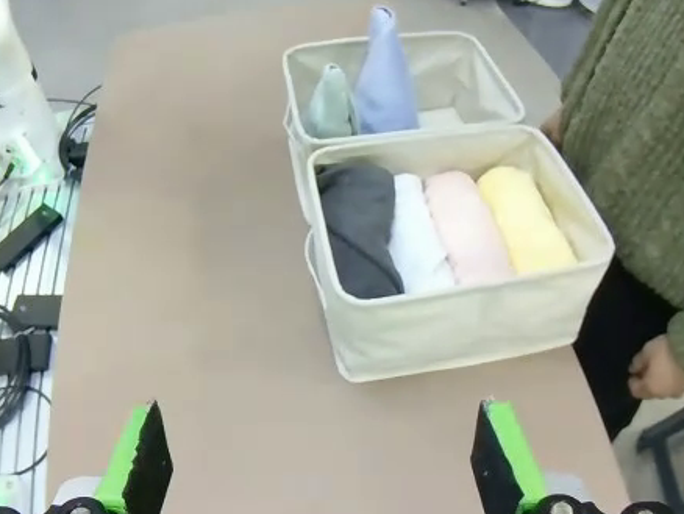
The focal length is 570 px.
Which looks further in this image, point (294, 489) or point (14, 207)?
point (14, 207)

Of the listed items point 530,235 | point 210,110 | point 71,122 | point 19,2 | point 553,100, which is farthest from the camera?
point 19,2

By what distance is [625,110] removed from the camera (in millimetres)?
555

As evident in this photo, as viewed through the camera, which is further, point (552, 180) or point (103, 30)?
point (103, 30)

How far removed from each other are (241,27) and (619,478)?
1.011 m

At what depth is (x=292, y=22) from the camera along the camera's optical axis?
107.1cm

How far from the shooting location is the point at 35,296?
2.716 ft

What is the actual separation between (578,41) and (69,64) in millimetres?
2714

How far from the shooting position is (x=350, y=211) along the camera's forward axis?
1.909 ft

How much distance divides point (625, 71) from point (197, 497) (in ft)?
2.051

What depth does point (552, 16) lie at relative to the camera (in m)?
2.896

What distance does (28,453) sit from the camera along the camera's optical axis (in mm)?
675

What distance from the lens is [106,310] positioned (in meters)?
0.651

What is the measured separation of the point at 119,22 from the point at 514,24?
220.9cm

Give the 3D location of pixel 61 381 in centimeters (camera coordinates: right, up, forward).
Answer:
(-32.1, -14.4, 58.9)

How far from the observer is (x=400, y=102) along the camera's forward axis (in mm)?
718

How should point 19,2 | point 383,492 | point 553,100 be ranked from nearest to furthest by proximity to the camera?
point 383,492, point 553,100, point 19,2

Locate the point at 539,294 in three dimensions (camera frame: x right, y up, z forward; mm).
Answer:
(187, -35, 516)

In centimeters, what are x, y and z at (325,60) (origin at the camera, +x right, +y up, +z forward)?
(-2.1, 27.9, 77.4)

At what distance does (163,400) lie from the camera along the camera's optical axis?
1.895 feet

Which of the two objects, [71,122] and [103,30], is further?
[103,30]

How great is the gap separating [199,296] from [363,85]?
1.136 ft

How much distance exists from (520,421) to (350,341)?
202 mm
